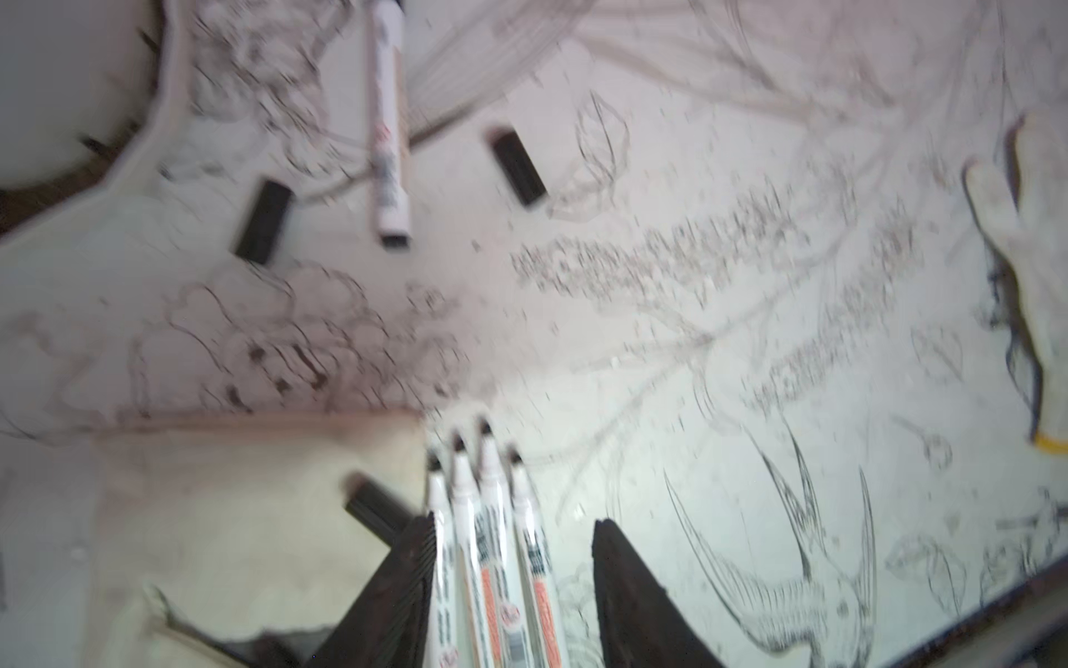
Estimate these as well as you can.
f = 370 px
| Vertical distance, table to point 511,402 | 0 cm |
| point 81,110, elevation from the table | 2 cm |
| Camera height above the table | 18 cm |
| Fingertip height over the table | 9 cm |
